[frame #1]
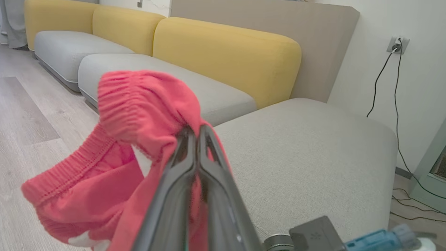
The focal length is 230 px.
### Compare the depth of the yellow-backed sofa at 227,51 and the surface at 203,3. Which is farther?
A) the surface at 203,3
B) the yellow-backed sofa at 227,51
A

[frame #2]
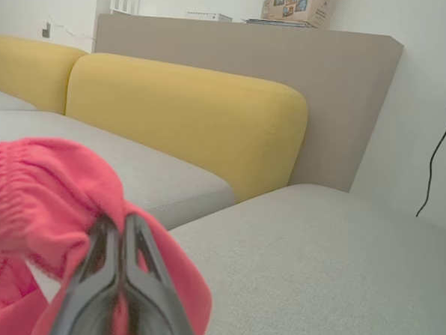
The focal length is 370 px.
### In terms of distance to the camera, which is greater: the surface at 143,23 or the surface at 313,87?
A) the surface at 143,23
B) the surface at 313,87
A

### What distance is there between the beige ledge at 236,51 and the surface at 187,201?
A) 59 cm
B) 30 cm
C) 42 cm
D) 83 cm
D

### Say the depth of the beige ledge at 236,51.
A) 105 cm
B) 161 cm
B

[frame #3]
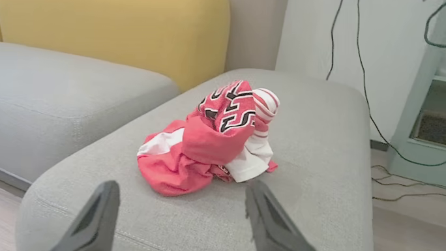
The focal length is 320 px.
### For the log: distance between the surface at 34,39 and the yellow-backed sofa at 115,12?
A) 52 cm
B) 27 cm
A

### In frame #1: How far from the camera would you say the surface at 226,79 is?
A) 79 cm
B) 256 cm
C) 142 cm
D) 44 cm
C

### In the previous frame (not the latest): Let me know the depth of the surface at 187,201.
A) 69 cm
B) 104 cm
B

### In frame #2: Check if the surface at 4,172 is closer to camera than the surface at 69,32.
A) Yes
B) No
A

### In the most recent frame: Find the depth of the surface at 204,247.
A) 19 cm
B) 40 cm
B

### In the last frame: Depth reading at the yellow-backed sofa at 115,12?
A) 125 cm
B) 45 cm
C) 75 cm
A

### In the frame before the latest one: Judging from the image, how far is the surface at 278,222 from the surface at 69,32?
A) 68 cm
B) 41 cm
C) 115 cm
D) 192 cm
D

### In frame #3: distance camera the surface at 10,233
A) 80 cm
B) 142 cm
A

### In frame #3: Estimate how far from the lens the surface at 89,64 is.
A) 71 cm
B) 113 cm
B

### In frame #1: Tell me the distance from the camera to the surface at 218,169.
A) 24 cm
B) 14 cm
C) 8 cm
C

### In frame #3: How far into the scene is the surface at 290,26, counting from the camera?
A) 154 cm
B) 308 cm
A

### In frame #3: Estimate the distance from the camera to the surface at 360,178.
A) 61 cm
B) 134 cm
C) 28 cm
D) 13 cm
A

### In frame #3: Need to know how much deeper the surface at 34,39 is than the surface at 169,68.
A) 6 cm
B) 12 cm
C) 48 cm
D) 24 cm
D

